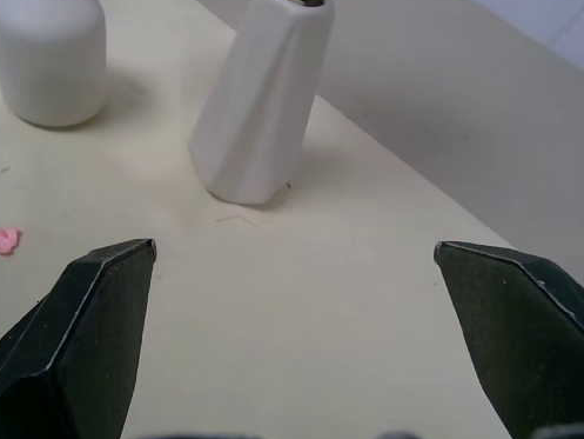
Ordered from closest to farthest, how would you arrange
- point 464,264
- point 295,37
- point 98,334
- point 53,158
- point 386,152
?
point 98,334 < point 464,264 < point 295,37 < point 53,158 < point 386,152

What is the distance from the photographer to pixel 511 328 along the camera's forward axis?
0.079 meters

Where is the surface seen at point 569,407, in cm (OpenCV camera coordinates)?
(3.8, 2.6, 6.8)

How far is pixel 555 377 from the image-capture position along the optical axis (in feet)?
0.229

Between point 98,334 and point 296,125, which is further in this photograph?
point 296,125

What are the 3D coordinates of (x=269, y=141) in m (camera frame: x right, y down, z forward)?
(-0.014, -0.048, 0.287)

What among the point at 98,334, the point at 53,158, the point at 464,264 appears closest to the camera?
the point at 98,334

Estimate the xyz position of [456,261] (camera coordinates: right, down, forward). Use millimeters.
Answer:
(34, 9, 98)

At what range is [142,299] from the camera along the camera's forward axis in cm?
9.5

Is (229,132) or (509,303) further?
(229,132)

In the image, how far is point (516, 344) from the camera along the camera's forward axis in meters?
0.078

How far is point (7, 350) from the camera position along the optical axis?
0.190 ft

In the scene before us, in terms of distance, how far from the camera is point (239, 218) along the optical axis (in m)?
0.324

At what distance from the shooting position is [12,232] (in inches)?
10.23

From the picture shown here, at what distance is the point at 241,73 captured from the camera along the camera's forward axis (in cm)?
26.3

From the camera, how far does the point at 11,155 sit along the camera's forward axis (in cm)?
29.1

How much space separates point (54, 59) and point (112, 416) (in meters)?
0.263

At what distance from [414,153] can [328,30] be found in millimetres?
215

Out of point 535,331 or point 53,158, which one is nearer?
point 535,331

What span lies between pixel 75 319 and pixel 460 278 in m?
0.072

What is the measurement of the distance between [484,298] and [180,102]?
1.085ft

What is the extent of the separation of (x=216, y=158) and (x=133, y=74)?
0.444ft
